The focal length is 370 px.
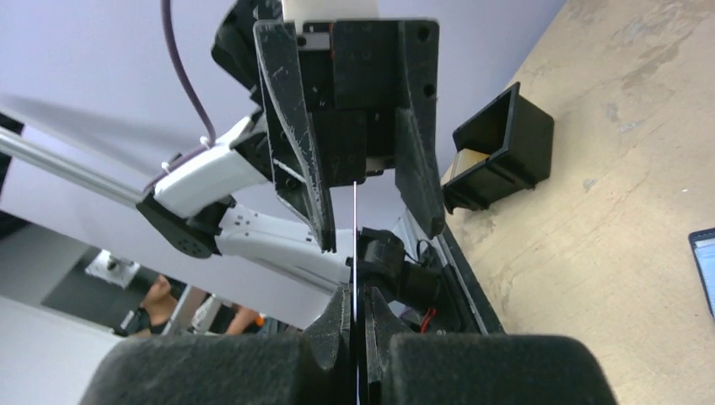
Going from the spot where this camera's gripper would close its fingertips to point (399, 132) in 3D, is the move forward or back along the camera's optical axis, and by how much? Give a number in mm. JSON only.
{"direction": "forward", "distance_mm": 71}

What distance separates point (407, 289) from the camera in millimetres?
531

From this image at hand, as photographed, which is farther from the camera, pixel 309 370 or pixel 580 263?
pixel 580 263

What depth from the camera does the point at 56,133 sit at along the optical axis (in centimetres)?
73.3

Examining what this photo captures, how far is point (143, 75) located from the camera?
66.9 cm

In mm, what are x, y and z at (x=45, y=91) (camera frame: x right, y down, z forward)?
(-608, -221, 689)

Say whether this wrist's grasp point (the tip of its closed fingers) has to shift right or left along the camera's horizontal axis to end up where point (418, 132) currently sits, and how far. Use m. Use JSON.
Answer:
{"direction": "right", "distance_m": 0.031}

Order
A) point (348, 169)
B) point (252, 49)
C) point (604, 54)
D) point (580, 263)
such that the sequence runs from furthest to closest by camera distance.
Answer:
1. point (604, 54)
2. point (580, 263)
3. point (252, 49)
4. point (348, 169)

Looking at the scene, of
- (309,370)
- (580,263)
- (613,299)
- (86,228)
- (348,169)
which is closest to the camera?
(309,370)

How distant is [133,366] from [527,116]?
512 millimetres

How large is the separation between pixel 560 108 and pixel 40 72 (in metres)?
0.896

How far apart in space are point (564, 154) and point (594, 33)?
0.675 feet

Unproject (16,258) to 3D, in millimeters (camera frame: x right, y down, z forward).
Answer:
(-2581, 377, 2685)

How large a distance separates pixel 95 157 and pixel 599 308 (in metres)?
0.905

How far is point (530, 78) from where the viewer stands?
61.3cm

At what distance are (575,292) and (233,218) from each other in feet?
1.416

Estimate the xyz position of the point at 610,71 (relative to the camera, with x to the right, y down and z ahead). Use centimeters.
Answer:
(30.5, -16.9, 44.7)

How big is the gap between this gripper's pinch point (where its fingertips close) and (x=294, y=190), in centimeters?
9.4

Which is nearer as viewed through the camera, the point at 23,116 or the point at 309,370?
the point at 309,370

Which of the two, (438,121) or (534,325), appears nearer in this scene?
(534,325)

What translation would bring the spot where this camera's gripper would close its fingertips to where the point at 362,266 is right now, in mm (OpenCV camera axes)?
(-1, 53, 348)

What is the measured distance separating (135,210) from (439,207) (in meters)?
0.941

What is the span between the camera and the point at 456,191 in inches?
21.37

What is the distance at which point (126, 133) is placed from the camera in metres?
0.728

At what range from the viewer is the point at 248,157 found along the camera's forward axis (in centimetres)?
37.3

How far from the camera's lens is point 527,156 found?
0.448 meters

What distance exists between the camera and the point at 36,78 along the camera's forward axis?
67.7cm
